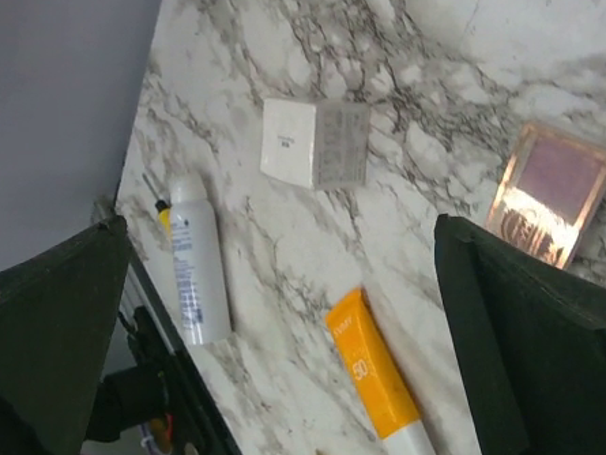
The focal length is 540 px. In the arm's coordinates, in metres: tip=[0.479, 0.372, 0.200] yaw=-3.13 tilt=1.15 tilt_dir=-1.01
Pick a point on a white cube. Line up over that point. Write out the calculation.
White cube: pixel (315, 140)
Spot straight below the gripper: (557, 198)
Gap right in the picture ~ -0.133 m
Gap up in the picture ~ 0.035 m
Picture right, in the arm's axes = (cos(yaw), sin(yaw)) = (cos(-3.13), sin(-3.13)) = (-1.000, -0.012)
Picture up, in the arm's axes = (-sin(yaw), cos(yaw)) = (0.012, -1.000)
Move = gap right * picture right + gap up * picture up = -0.133 * (-1.000, -0.012) + 0.035 * (0.012, -1.000) = (0.133, -0.033) m
Goal = tip + move = (0.479, 0.372) + (0.133, -0.033) = (0.612, 0.339) m
Length of the move = sqrt(0.133**2 + (-0.033)**2) = 0.137 m
Already lined up (within 0.02 m)? 0.137 >= 0.02, so no
